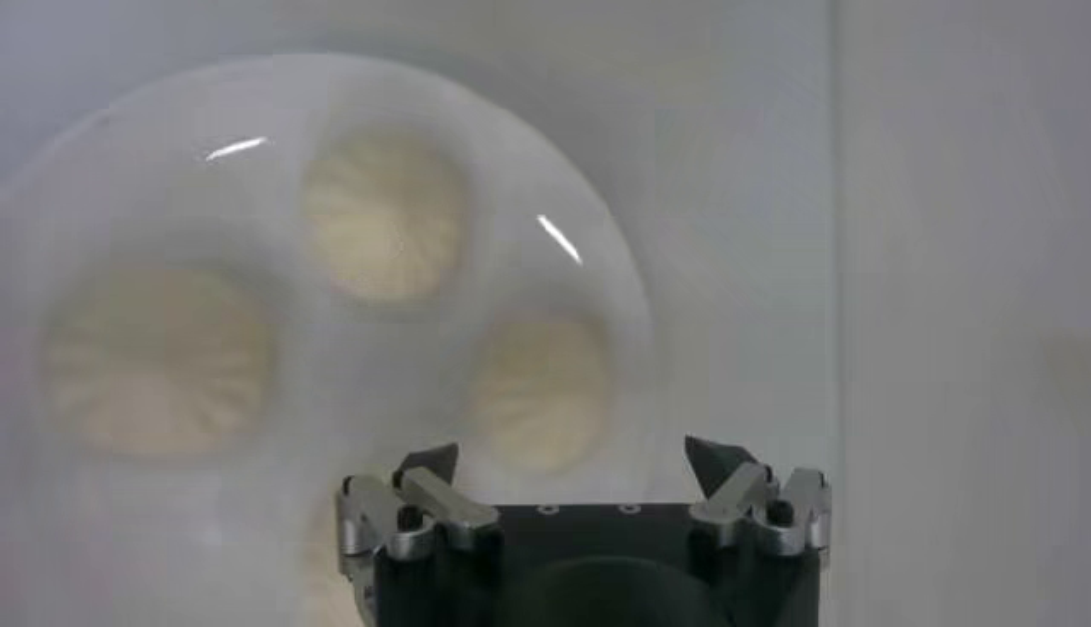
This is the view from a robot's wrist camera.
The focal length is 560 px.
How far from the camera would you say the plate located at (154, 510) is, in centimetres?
About 23.9 centimetres
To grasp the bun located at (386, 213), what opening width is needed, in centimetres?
About 7.9 centimetres
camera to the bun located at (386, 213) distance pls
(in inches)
About 11.1 inches
